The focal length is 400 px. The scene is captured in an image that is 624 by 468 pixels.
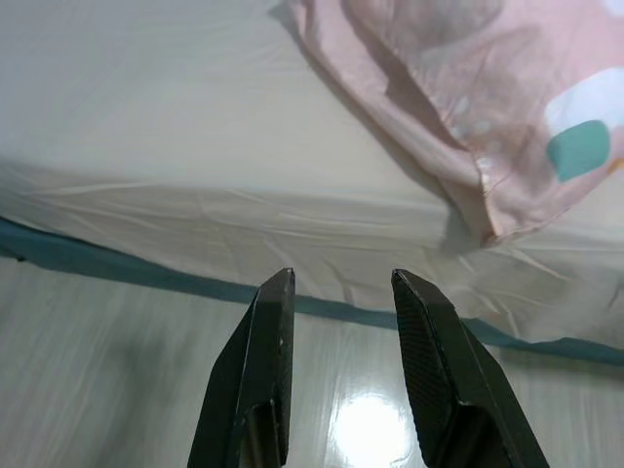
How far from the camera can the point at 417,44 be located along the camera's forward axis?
0.383m

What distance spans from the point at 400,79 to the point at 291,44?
161 mm

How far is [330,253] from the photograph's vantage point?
18.69 inches

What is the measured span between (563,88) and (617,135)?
0.058 m

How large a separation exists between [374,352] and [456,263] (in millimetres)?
423

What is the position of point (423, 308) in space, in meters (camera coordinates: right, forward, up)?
(0.025, 0.088, -0.018)

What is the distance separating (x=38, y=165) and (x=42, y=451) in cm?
54.7

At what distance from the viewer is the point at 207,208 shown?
0.449 meters

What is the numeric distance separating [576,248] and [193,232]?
41.8 centimetres

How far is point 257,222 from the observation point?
0.451 meters

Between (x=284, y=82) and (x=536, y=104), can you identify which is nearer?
(x=536, y=104)

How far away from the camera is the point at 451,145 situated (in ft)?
1.223

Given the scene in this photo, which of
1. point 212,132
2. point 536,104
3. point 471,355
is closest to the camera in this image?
point 471,355

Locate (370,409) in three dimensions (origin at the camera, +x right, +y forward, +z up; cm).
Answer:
(11.0, 74.7, -34.2)

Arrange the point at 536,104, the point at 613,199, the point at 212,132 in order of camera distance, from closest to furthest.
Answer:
the point at 536,104
the point at 613,199
the point at 212,132

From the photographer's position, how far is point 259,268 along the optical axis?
1.779 ft

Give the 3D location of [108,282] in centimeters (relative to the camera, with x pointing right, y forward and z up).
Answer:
(-44.0, 85.1, -11.4)

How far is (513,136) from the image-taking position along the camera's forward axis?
0.331 meters

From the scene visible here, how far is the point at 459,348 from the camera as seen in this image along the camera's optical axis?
0.077 metres

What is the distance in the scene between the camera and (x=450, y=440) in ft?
0.236

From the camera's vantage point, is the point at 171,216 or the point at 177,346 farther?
the point at 177,346

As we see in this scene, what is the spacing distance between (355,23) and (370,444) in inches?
27.03

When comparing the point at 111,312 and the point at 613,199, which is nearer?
the point at 613,199
